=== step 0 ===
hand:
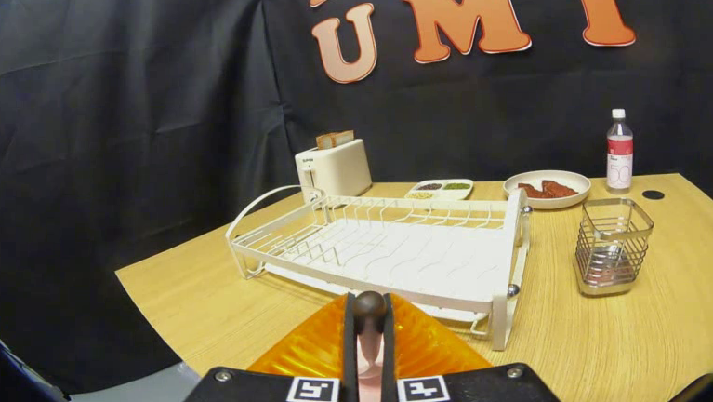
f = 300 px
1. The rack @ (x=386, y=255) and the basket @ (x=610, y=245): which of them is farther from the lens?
the rack
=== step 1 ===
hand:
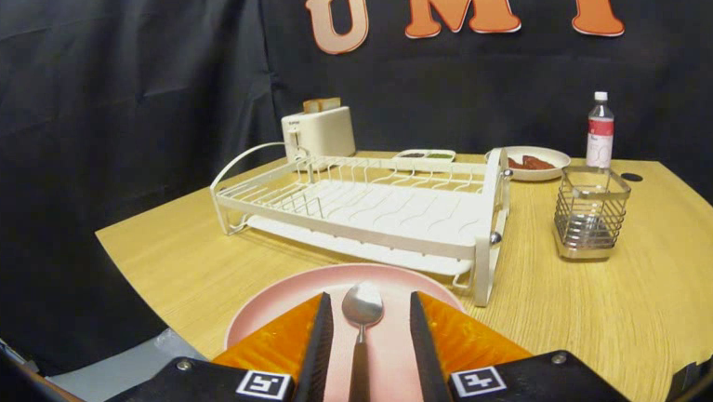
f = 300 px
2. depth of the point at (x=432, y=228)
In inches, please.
~15.1 inches
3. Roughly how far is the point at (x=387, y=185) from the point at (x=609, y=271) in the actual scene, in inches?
~15.5 inches
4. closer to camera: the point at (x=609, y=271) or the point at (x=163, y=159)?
the point at (x=609, y=271)
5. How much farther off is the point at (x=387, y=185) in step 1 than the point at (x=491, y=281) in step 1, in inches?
~11.1 inches
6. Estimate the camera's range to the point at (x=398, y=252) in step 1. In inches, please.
~13.2 inches
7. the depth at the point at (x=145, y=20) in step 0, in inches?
~27.7 inches
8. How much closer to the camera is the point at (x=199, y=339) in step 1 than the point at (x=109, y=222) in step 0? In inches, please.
19.4 inches
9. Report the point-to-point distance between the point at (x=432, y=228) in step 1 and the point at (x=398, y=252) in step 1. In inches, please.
~3.0 inches
